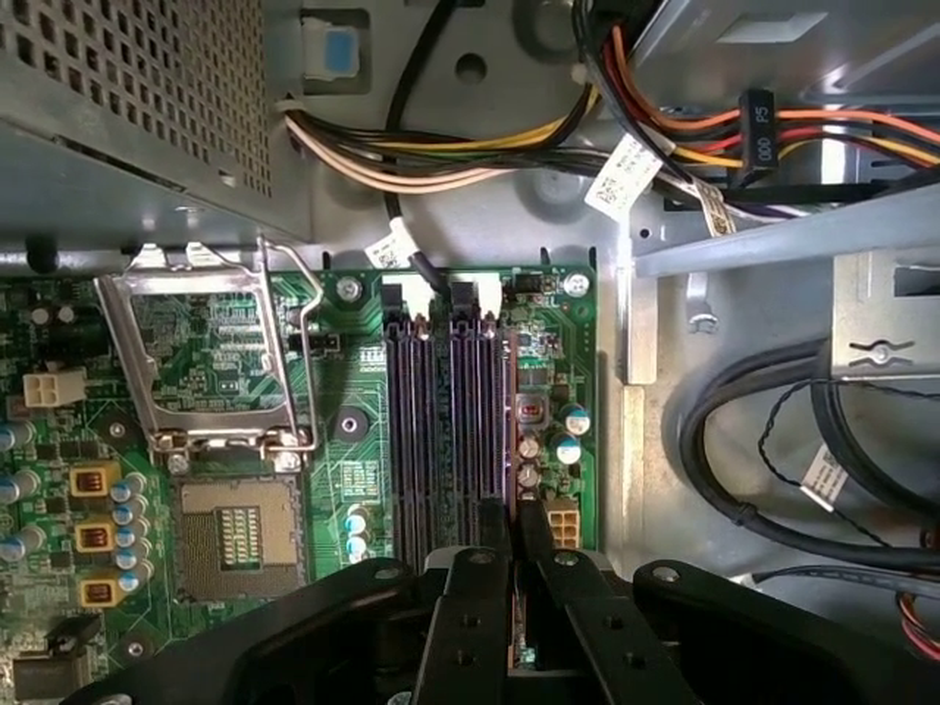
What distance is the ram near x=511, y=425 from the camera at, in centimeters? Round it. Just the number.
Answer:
18
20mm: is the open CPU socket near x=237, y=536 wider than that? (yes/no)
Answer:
yes
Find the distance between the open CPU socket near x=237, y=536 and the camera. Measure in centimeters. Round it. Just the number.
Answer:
19
